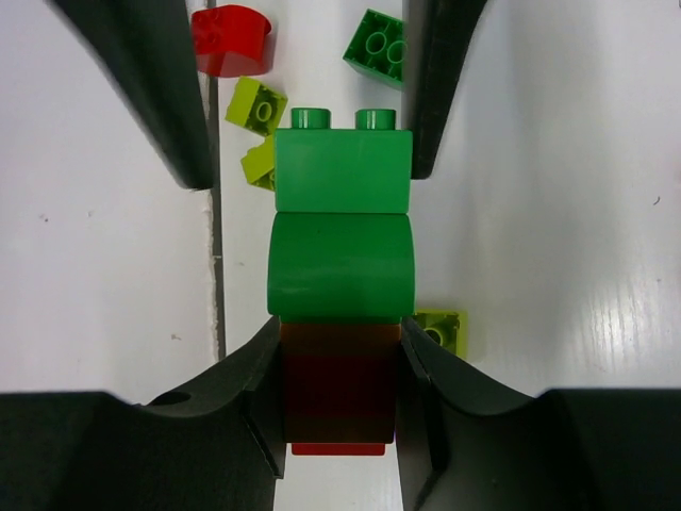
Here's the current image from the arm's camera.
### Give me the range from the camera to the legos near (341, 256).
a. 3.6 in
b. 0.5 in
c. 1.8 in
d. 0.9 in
a

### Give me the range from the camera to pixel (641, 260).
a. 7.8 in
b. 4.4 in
a

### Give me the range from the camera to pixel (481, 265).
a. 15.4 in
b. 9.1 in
b

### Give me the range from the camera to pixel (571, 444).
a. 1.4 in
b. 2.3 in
a

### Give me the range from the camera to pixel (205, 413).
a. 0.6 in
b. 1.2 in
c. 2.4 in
c

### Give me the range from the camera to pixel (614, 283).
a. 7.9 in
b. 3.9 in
a

